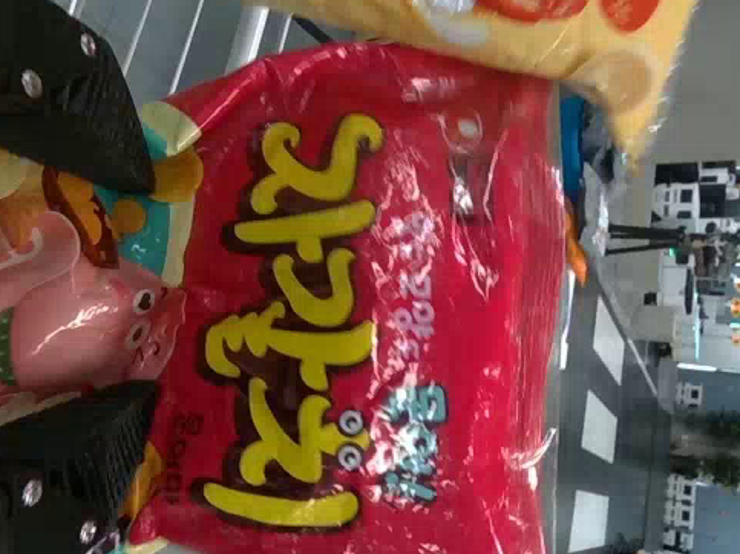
Question: What distance separates the point at (362, 150) from the camera? Tell me briefly.
Answer: 14.5 centimetres from the camera.

Question: Which would the camera see as farther away: the point at (708, 136) or the point at (186, 478)? Tell me briefly.
Answer: The point at (708, 136), I'd say.

Question: Where along the depth axis is the point at (163, 524), counting from the camera? Tell me briefly.
Answer: Roughly 14.4 centimetres.

Question: In three-dimensional space, how far apart are the point at (163, 524) and the point at (362, 150)? Answer in a sentence.
Answer: The distance is about 10.2 centimetres.

Question: Can you estimate how far the point at (186, 478) is from the point at (708, 136)? Tell me briefly.
Answer: About 221.0 centimetres, straight-line.

